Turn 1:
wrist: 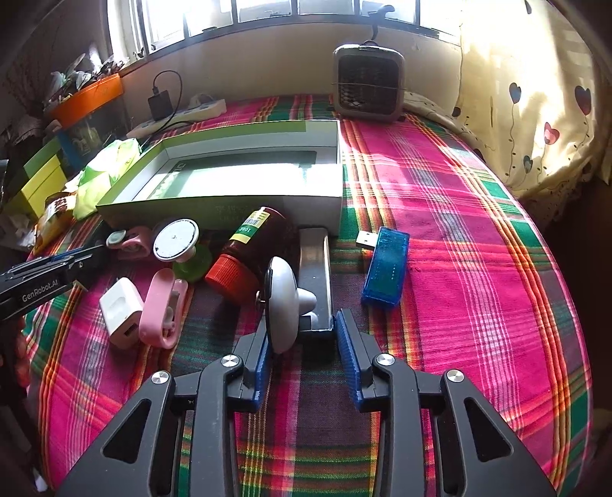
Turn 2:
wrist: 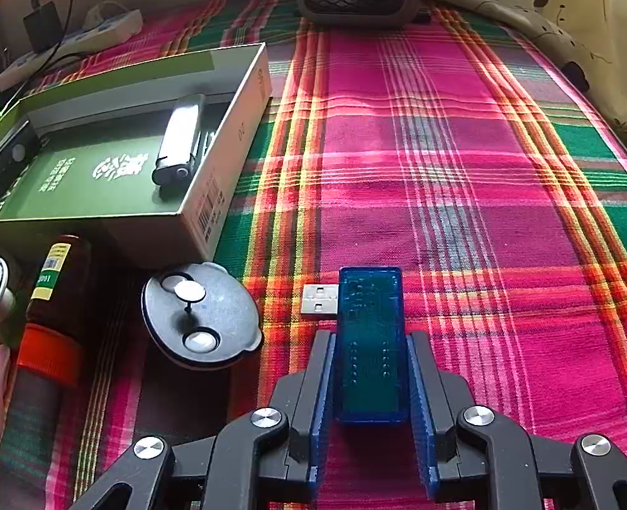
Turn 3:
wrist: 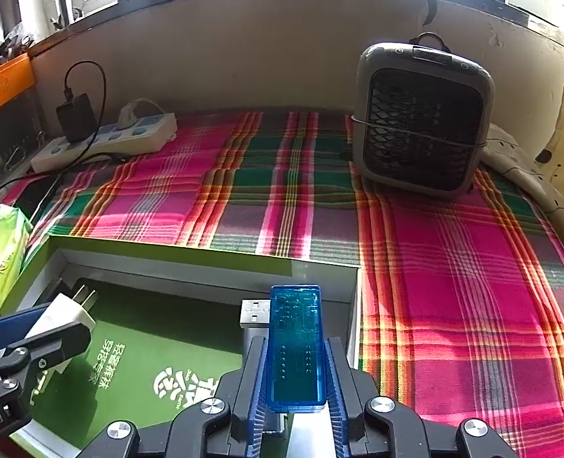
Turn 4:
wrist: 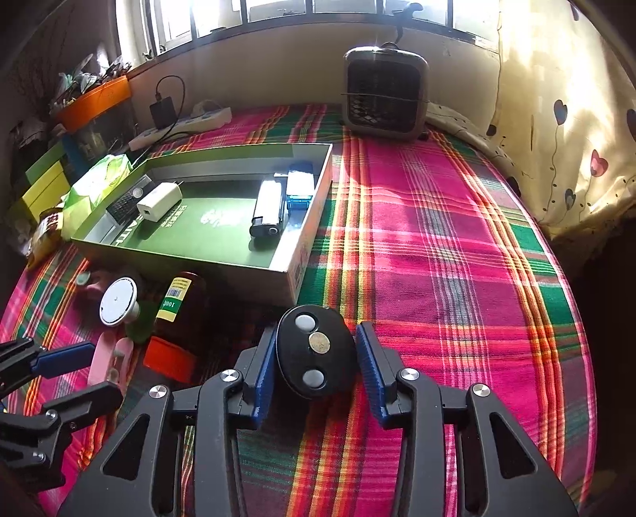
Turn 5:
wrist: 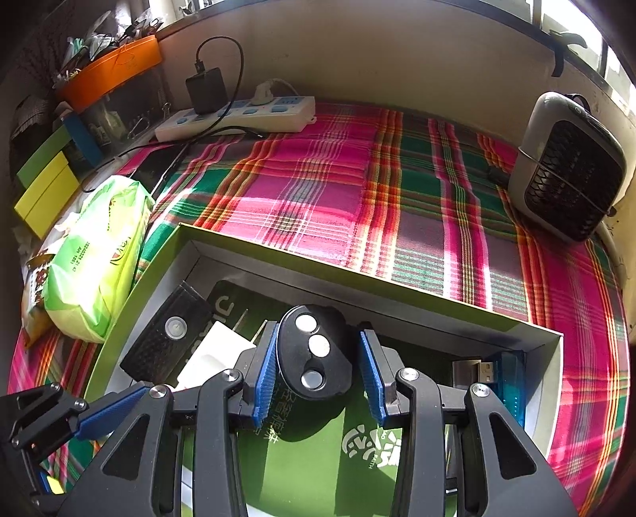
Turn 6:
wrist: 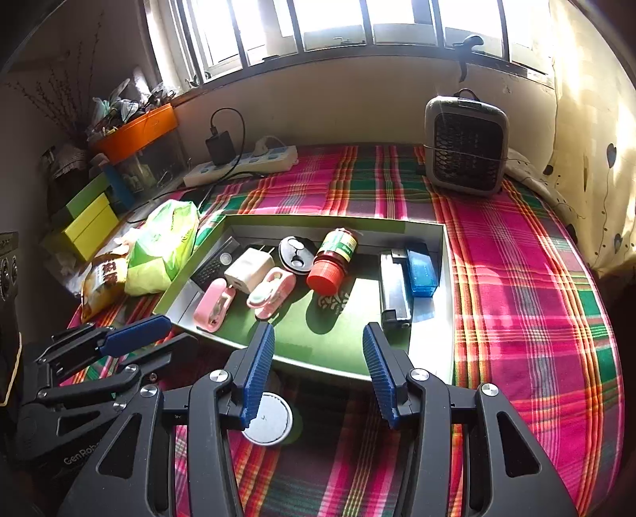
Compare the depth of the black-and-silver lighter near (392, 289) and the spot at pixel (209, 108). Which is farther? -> The spot at pixel (209, 108).
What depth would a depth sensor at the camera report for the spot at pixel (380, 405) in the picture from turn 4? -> 2.7 inches.
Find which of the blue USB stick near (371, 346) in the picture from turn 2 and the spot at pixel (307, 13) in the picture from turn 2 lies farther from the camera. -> The spot at pixel (307, 13) in the picture from turn 2.
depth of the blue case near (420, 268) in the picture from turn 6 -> 7.6 inches.
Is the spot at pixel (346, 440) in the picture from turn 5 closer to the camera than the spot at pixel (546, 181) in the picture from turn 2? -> Yes.
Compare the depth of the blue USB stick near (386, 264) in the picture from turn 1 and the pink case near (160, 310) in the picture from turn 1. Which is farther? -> The blue USB stick.
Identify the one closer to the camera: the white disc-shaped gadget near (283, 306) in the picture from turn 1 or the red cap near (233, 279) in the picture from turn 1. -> The white disc-shaped gadget.
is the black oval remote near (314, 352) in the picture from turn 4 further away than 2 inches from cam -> Yes.
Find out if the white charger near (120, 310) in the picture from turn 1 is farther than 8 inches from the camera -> No.
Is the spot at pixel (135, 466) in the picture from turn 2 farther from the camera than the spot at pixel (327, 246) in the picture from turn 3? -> No.
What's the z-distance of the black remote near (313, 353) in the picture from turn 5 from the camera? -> 4.1 inches.
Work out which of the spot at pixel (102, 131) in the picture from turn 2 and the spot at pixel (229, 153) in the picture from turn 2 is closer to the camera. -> The spot at pixel (229, 153) in the picture from turn 2.
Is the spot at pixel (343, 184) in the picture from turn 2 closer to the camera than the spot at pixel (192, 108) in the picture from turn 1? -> Yes.
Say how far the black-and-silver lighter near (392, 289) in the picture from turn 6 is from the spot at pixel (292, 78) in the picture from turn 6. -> 18.6 inches.
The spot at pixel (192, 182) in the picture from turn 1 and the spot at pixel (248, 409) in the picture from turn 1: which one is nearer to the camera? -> The spot at pixel (248, 409) in the picture from turn 1.
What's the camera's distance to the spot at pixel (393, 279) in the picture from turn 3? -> 7.8 inches.
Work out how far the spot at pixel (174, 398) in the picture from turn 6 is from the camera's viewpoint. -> 2.6 inches.
